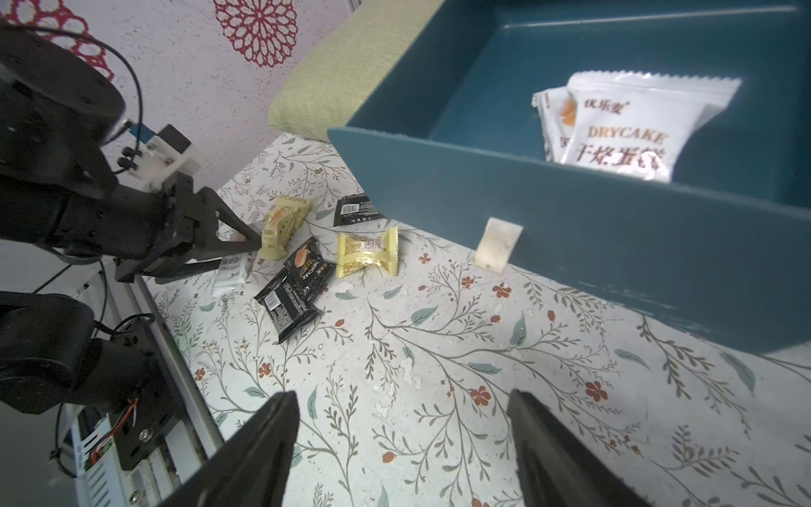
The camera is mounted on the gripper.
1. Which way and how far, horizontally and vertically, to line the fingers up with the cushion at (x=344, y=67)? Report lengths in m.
left: 0.082 metres, then up: 0.121 metres
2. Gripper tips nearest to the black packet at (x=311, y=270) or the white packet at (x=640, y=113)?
the white packet
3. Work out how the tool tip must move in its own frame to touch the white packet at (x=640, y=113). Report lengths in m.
right: 0.096 metres, then up: 0.082 metres, then forward: 0.064 metres
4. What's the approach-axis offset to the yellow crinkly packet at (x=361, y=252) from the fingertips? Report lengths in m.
roughly 0.234 metres
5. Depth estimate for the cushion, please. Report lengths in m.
roughly 0.389 metres
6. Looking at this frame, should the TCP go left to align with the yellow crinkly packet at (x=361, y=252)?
yes
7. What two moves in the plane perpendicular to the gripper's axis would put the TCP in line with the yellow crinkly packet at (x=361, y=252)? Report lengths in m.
left: 0.050 metres, then down: 0.065 metres
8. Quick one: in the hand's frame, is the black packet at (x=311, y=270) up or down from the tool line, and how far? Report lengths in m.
down: 0.093 metres
